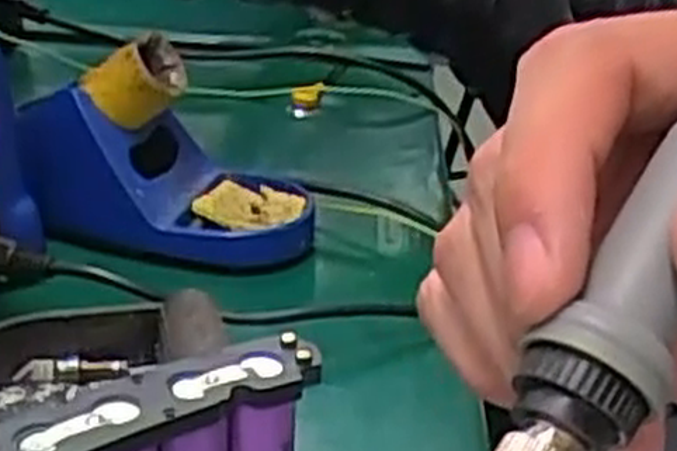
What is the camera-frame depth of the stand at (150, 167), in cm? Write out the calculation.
Opposite edges: (33, 199), (310, 199)
True size across the line of sight ≈ 12.9 cm
Apparent size = 310 − 33 = 277 px
Focal length ≈ 1110 px
Depth = focal length × true size ÷ apparent size = 1110 × 12.9 ÷ 277 = 51.7 cm
